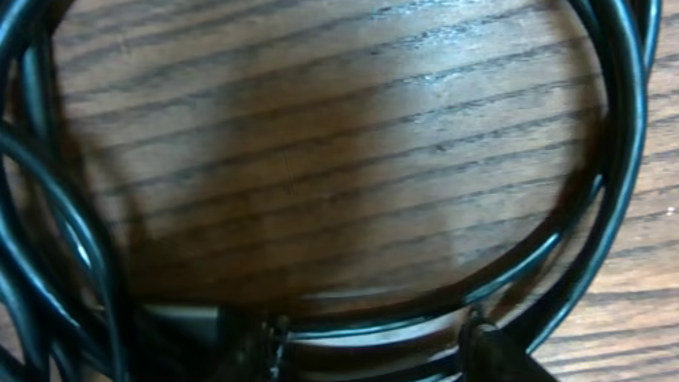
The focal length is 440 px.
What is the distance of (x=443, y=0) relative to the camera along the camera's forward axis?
89mm

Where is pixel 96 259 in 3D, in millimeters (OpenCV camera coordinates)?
(-49, 14, 94)

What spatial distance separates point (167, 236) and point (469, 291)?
0.070m

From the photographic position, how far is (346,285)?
0.341ft

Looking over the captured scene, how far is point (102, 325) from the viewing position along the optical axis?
103 millimetres

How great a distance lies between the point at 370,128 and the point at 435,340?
0.054m

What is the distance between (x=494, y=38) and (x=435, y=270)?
5.3cm

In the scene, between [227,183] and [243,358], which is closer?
[243,358]

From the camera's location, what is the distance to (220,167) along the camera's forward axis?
97mm

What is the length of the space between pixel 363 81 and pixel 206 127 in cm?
3.5

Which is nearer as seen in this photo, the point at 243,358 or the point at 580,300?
the point at 243,358

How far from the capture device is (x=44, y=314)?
0.327 ft

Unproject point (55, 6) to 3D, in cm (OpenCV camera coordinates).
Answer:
(-5.6, -3.7, 9.0)

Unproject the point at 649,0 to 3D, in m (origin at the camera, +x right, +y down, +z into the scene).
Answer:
(0.066, -0.040, 0.087)

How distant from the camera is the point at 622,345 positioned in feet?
0.356

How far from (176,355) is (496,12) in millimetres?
102

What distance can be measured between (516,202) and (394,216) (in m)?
0.028

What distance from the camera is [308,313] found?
106 millimetres

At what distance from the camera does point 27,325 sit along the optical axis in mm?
98

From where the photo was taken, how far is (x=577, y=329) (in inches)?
4.22
